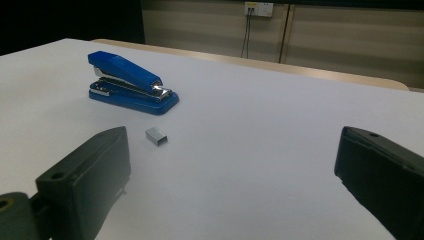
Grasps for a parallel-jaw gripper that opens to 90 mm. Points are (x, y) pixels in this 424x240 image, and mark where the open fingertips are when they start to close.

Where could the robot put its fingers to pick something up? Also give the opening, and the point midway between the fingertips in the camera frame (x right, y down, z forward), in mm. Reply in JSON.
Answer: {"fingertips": [[142, 144], [169, 130]], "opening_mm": 35, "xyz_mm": [-60, 19, 238]}

